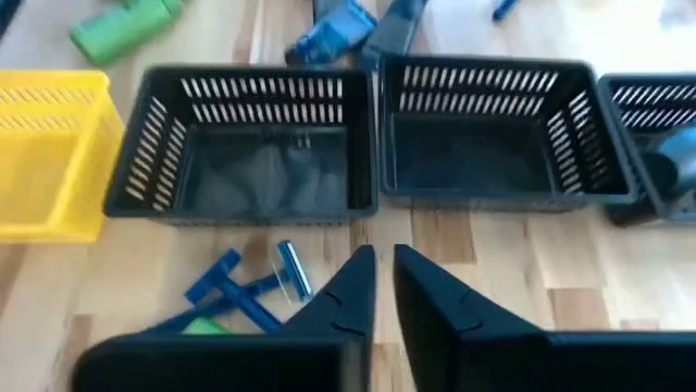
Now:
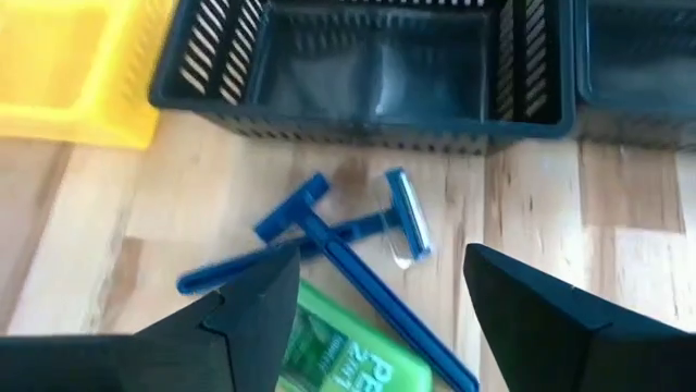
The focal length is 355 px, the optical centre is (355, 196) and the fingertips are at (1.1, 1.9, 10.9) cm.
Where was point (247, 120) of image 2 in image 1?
[177, 219]
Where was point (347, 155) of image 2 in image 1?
[253, 233]
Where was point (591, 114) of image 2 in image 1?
[395, 198]
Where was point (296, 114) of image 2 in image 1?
[213, 213]
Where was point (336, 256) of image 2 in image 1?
[246, 307]
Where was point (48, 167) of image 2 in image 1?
[4, 263]
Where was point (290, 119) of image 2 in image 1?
[209, 217]
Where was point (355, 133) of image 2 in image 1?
[256, 221]
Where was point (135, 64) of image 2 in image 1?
[85, 180]
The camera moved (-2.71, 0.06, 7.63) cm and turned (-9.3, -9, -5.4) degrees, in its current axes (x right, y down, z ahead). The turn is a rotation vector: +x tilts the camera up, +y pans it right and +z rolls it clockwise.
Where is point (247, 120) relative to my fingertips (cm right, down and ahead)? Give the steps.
Match in image 1: (177, 219)
Lens distortion: small
Without the rotation = (177, 219) rotated by (9.3, 9, 5.4) degrees = (243, 148)
Disparity in y = 148 - 120 = 28 px
Pixels from centre = 148 - 196 = -48 px
Depth = (focal length · move down - pixels from centre · move ahead) / disparity = (355 · 0.06 - (-48) · 7.63) / 28 = (21.3 - (-366.24)) / 28 = 387.54 / 28 = 13.8 cm
Right of the camera = (x - centre x) · depth / focal length = (247 - 355) · 13.8 / 355 = -4.2 cm
Down from the camera = (y - centre y) · depth / focal length = (120 - 196) · 13.8 / 355 = -3.0 cm
Offset = (right, down, depth) - fingertips = (-4.2, -3.0, 13.8) - (1.1, 1.9, 10.9) = (-5.3, -4.9, 2.9) cm
Between the fingers? no
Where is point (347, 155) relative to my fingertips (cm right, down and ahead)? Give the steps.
Match in image 1: (253, 233)
Lens distortion: small
Without the rotation = (253, 233) rotated by (9.3, 9, 5.4) degrees = (311, 168)
Disparity in x = 311 - 347 = -36 px
Pixels from centre = 311 - 355 = -44 px
Depth = (focal length · move right - pixels from centre · move ahead) / disparity = (355 · (-2.71) - (-44) · 7.63) / (-36) = (-962.05 - (-335.72)) / (-36) = -626.33 / (-36) = 17.4 cm
Right of the camera = (x - centre x) · depth / focal length = (347 - 355) · 17.4 / 355 = -0.4 cm
Down from the camera = (y - centre y) · depth / focal length = (155 - 196) · 17.4 / 355 = -2.0 cm
Offset = (right, down, depth) - fingertips = (-0.4, -2.0, 17.4) - (1.1, 1.9, 10.9) = (-1.5, -3.9, 6.5) cm
Between the fingers? no
